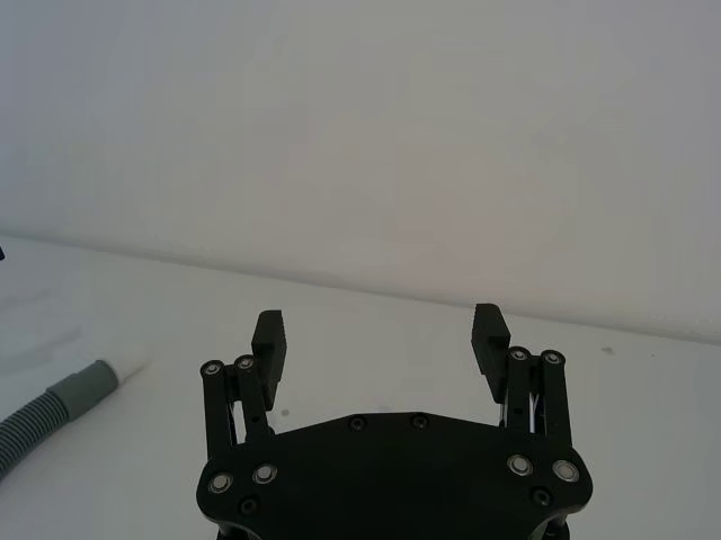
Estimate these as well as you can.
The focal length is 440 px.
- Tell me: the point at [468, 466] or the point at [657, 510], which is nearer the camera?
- the point at [468, 466]
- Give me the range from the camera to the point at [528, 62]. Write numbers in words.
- thirty-four centimetres
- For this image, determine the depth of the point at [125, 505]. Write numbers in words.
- twenty-four centimetres
